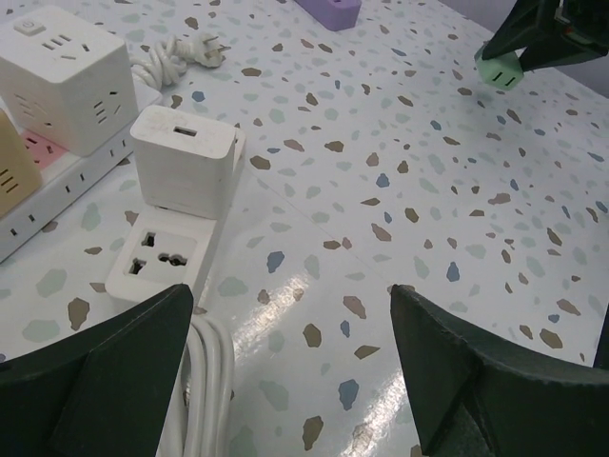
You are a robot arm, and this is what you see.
If the white power strip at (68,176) and the green plug swapped places, would the white power strip look bigger to the camera afterward?

no

With equal real widths, which would appear wider in the image: the white power strip or the green plug?

the white power strip

Would pushing the green plug to the left, as seen from the camera, move it toward the white power strip?

yes

Splitting the photo down the middle, which half would be wrong to throw away if the white power strip is needed, right or left?

left

Which way, right or left, would I slide the gripper in a photo edit to move it away from the green plug?

left

